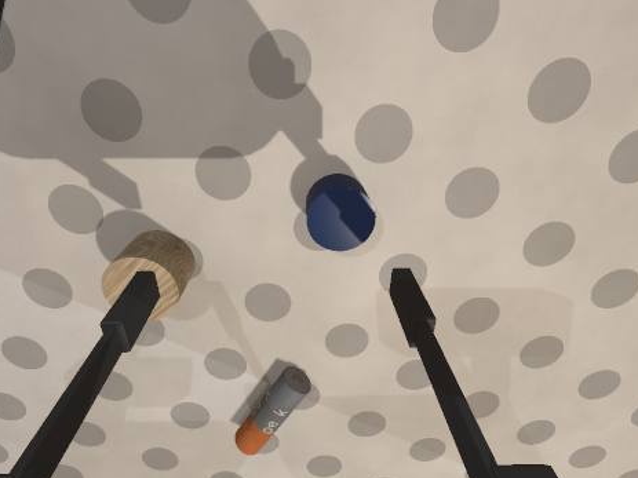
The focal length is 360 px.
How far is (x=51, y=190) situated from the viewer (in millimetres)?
180

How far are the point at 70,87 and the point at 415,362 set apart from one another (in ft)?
0.819

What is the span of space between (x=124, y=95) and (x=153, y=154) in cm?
2.9

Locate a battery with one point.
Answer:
(272, 411)

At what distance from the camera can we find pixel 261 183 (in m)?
0.185

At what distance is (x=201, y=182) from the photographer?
183 mm

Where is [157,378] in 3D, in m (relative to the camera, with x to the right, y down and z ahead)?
(-0.110, 0.095, 0.240)

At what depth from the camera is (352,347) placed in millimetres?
237

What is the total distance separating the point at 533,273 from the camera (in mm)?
218

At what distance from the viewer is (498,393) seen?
0.261 metres

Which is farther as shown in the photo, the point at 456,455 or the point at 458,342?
the point at 456,455

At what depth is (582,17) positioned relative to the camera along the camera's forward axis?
0.531 ft

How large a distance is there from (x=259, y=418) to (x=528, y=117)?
233mm

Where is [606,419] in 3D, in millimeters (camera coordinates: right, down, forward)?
(214, 135, 279)

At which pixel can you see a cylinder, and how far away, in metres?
[339, 212], 0.170 metres

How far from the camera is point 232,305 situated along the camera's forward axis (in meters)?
0.217

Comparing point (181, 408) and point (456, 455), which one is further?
point (456, 455)

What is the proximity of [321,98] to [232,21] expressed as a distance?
50mm
